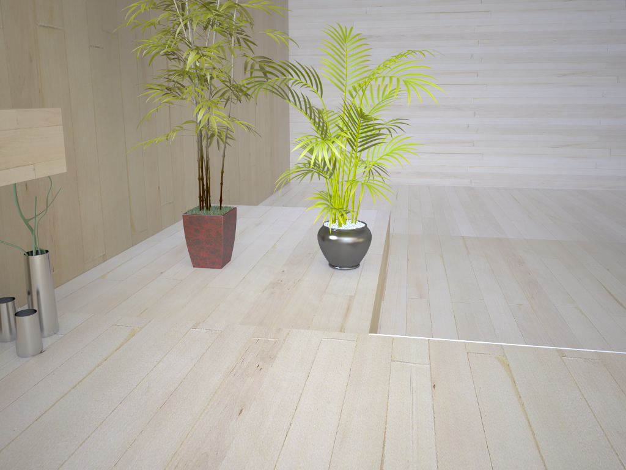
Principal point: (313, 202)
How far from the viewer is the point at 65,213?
2.37 metres

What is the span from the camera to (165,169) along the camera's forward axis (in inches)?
131

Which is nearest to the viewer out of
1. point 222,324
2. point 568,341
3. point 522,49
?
point 222,324

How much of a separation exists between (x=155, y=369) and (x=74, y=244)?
3.48ft

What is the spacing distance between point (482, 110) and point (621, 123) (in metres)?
1.51

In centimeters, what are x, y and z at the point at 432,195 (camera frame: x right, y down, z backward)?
(130, -8, -589)

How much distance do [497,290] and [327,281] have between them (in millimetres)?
1165

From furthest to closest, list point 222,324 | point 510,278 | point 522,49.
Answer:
point 522,49 → point 510,278 → point 222,324

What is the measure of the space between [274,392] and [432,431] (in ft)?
1.43

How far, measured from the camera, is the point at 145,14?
3.01 metres

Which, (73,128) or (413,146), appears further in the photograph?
(413,146)

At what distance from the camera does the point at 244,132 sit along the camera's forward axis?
16.1 ft

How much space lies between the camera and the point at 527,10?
236 inches

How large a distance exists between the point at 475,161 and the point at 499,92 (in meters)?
0.83

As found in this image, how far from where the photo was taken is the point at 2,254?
2.01m

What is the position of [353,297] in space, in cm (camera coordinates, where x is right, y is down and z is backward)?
(17, 39, -220)

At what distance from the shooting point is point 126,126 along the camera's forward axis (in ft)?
9.36

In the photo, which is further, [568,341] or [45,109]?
[568,341]

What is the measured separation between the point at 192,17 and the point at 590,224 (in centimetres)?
373

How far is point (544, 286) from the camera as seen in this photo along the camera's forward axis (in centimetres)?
309

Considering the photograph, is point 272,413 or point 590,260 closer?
point 272,413

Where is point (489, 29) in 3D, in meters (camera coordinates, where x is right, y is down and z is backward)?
(2.00, -1.95, -6.11)

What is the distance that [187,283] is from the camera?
2368 millimetres
